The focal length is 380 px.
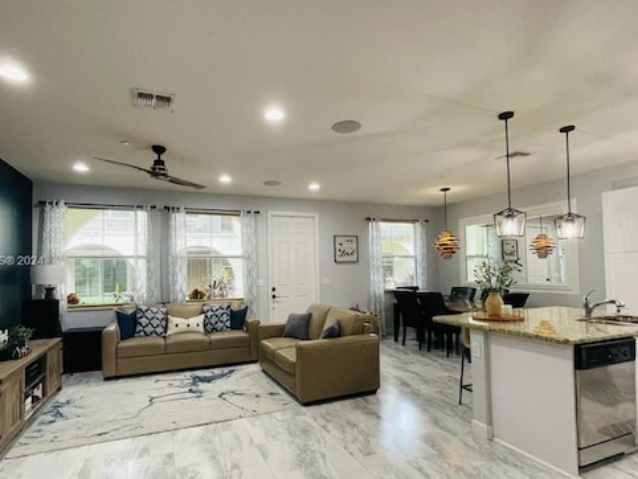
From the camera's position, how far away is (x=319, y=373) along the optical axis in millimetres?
3689

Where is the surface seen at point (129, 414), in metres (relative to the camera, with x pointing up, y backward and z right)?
(-1.64, -3.37, -1.77)

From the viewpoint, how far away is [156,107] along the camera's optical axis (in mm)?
2982

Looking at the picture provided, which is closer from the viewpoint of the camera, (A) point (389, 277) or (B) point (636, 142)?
(B) point (636, 142)

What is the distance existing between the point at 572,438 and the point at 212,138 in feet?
12.1

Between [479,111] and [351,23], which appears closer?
[351,23]

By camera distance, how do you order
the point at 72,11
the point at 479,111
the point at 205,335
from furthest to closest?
the point at 205,335 > the point at 479,111 > the point at 72,11

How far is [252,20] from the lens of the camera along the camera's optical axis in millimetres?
2081

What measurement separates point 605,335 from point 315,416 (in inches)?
90.3

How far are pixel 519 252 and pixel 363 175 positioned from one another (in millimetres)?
3138

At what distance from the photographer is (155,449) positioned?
277 cm

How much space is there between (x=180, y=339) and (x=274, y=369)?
54.3 inches

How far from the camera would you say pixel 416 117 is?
337 centimetres

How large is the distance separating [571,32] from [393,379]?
3624mm

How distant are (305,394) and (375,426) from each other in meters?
0.74

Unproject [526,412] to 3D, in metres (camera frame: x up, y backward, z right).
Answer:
(-1.24, -2.75, 1.46)

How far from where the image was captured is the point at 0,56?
2274mm

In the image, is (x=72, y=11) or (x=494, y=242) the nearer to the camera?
(x=72, y=11)

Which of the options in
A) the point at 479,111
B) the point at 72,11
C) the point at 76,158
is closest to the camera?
the point at 72,11

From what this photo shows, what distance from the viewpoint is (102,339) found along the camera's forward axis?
14.5ft

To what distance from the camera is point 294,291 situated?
664 cm

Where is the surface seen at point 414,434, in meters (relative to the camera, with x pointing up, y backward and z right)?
(-1.59, -3.06, 0.77)

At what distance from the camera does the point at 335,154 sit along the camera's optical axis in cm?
431
